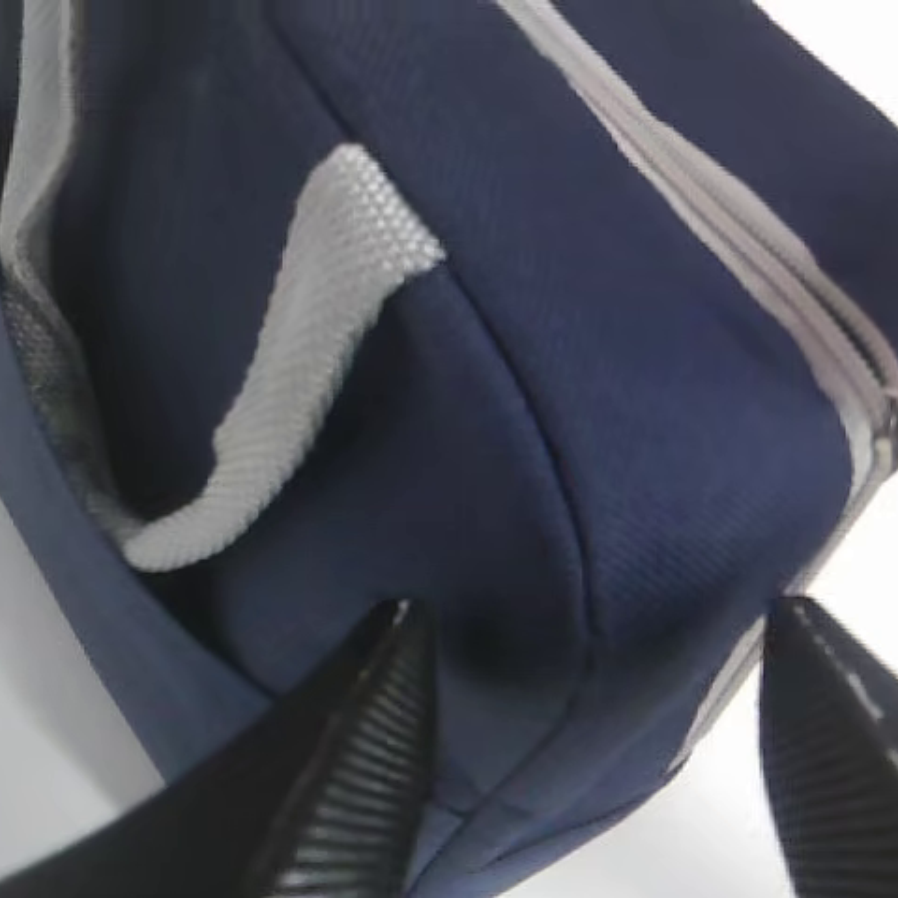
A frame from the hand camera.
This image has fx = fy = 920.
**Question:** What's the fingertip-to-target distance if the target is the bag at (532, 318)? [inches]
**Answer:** 1.9 in

